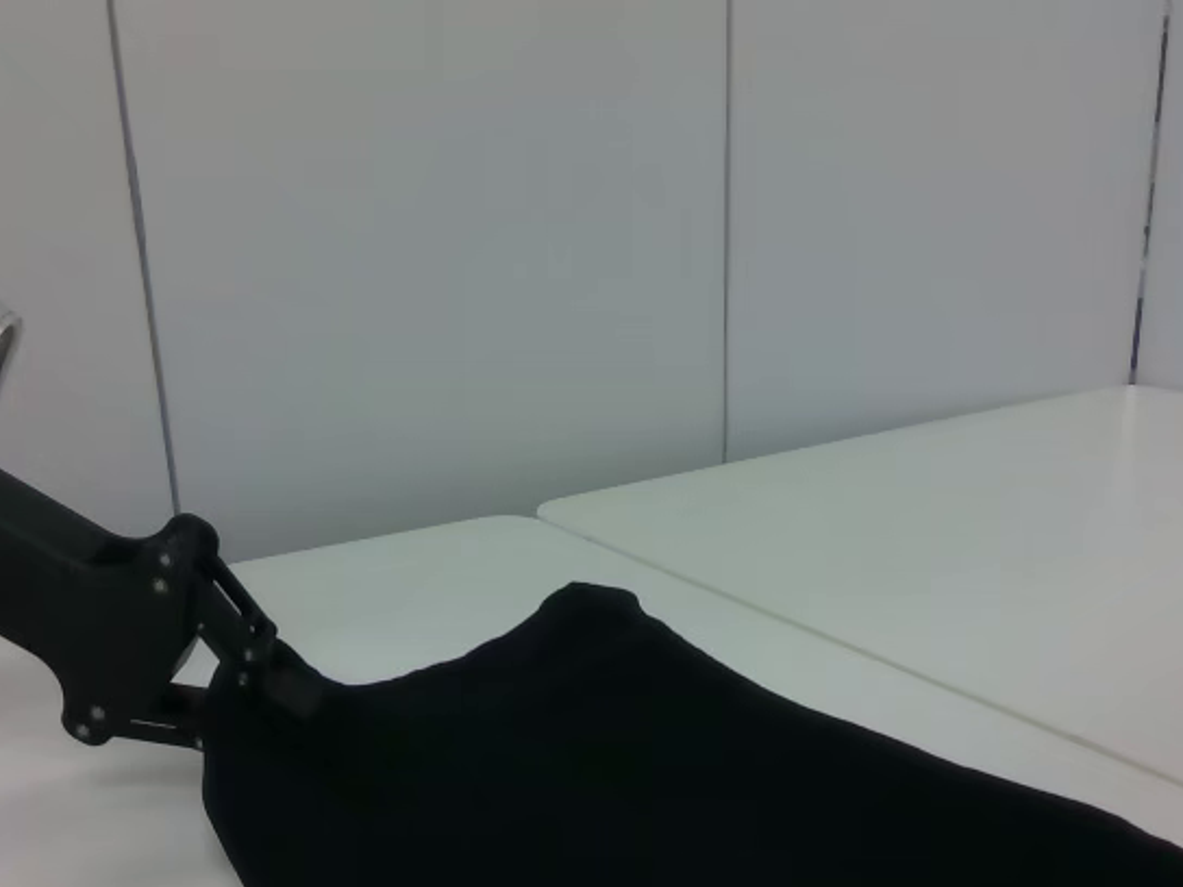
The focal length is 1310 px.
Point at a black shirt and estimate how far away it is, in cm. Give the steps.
Location: (559, 835)
Endpoints: (209, 814), (1105, 814)
Apparent span = 1105 - 209 = 896 px
Actual span ≈ 29.6 cm
Depth = focal length * actual span / apparent span = 1310 * 29.6 / 896 = 43.3 cm
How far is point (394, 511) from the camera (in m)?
0.848
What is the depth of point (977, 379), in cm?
103.3
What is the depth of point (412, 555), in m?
0.741
